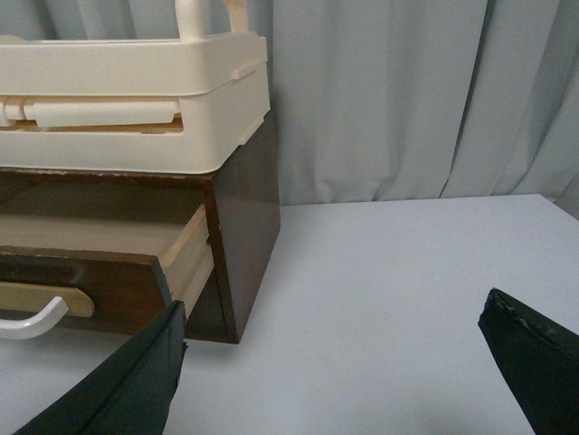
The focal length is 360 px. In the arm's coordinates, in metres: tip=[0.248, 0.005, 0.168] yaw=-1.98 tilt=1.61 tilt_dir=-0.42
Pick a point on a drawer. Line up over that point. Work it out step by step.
Drawer: pixel (100, 276)
Where the gripper would land: below the image
Error right in the image ≈ -0.140 m
Error up in the image ≈ 0.122 m
Image right, in the arm's axes = (cos(yaw), sin(yaw)) = (cos(-1.98), sin(-1.98)) = (-0.398, -0.917)
Image up, in the arm's axes = (-sin(yaw), cos(yaw)) = (0.917, -0.398)
Move = error right × image right + error up × image up = -0.140 × (-0.398, -0.917) + 0.122 × (0.917, -0.398) = (0.168, 0.080) m
Target = tip + move = (0.248, 0.005) + (0.168, 0.080) = (0.416, 0.085) m
Distance to move = √(0.168² + 0.080²) = 0.186 m
Lined up before the move (within 0.02 m)? 0.186 ≥ 0.02, so no
